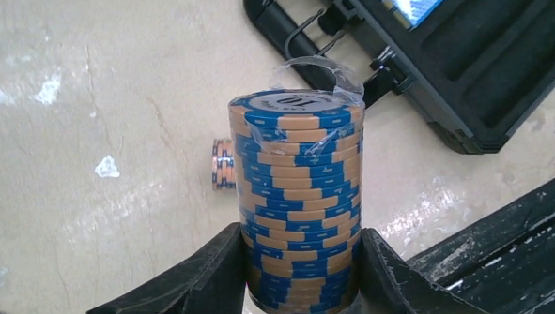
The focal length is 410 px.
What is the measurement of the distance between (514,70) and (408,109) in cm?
9.9

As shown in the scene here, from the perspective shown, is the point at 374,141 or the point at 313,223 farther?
the point at 374,141

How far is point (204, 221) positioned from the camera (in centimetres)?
33.5

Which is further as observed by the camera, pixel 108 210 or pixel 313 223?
pixel 108 210

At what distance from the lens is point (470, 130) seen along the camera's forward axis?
1.014 ft

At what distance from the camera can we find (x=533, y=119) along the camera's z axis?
1.229 feet

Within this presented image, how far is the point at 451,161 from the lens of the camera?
1.189 ft

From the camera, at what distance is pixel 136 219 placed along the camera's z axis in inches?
12.97

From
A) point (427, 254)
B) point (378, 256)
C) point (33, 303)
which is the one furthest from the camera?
point (427, 254)

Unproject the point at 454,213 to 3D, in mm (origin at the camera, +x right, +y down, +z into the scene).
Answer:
(166, 53, 362)

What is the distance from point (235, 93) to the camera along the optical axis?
341 millimetres

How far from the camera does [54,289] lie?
321 millimetres

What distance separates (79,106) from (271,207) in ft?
0.868

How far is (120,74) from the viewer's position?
331 millimetres

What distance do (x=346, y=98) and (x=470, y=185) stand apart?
0.976ft

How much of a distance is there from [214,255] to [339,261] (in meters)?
0.037

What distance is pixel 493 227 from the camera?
36.7 cm

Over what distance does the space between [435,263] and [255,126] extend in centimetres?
31.2

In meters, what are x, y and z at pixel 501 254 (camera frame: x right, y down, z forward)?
(0.216, 0.094, 0.366)

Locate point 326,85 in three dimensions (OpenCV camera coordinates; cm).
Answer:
(4.1, -5.8, 33.1)

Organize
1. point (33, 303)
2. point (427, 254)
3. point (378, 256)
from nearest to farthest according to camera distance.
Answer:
1. point (378, 256)
2. point (33, 303)
3. point (427, 254)

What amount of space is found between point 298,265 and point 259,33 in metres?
0.264

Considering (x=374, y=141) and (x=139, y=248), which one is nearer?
(x=139, y=248)
